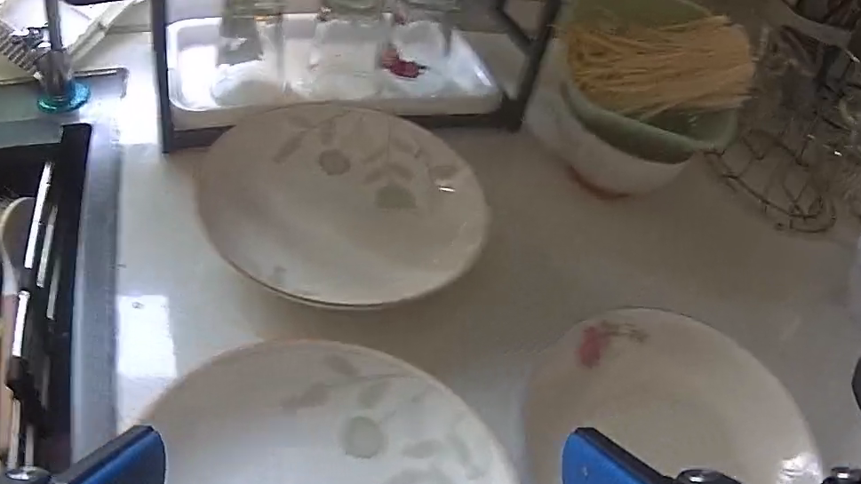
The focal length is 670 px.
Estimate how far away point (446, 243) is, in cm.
42.8
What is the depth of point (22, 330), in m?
0.372
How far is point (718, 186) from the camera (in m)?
0.554
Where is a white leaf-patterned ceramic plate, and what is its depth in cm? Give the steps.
Position in the image: (335, 205)
Edges: (198, 200), (488, 211)
Size in pixels = sqrt((488 - 198)**2 + (211 - 200)**2) = 290 px
Actual size ~ 18.5 cm
Distance from the camera = focal length * actual size / size in pixels = 670 * 18.5 / 290 = 42.7 cm
